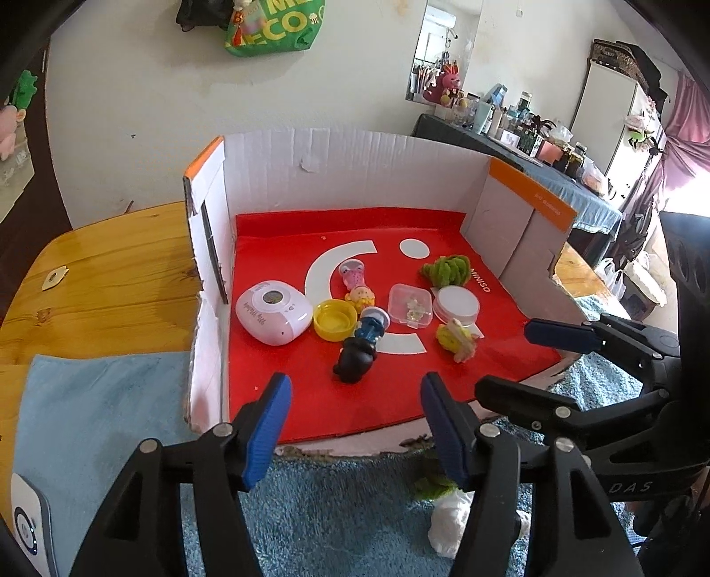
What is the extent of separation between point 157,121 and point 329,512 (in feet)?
4.359

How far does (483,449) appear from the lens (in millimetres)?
67

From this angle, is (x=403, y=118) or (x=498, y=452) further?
(x=403, y=118)

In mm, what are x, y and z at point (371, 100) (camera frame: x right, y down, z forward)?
(70, -913, 947)

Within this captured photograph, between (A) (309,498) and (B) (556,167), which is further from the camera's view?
(B) (556,167)

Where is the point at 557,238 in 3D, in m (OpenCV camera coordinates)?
(0.179, -0.062, 0.187)

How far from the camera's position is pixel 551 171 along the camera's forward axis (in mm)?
832

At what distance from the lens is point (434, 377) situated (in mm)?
110

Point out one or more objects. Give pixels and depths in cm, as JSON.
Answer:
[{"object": "cardboard tray", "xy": [355, 156], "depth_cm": 22.5}, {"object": "yellow cap", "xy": [335, 320], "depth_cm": 19.0}]

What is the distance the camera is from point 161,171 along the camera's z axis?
87.2 cm

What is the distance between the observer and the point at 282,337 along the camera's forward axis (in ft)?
0.540

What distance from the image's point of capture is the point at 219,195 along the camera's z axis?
181 mm

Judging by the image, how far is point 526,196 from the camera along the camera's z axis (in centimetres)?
20.9

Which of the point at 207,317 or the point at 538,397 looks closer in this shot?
the point at 538,397

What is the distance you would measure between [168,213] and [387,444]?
0.370 meters

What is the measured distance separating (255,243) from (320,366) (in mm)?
147

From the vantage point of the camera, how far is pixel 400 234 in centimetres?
28.8

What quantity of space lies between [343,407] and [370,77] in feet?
4.141
